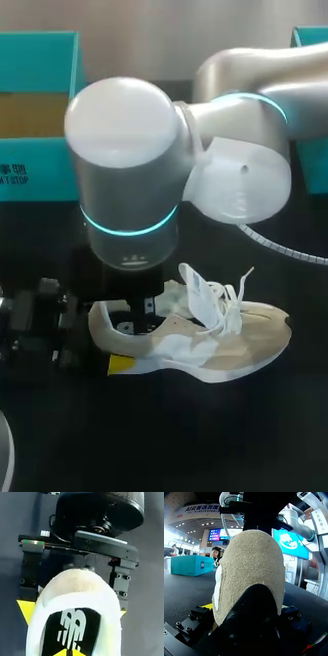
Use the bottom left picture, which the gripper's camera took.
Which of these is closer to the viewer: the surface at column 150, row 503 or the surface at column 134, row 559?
surface at column 134, row 559
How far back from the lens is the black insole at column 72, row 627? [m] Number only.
0.145
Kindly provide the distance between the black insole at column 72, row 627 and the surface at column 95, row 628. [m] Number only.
0.025
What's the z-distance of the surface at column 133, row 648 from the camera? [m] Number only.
0.192
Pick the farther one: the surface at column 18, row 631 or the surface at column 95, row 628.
surface at column 18, row 631
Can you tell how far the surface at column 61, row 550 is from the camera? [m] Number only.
0.152
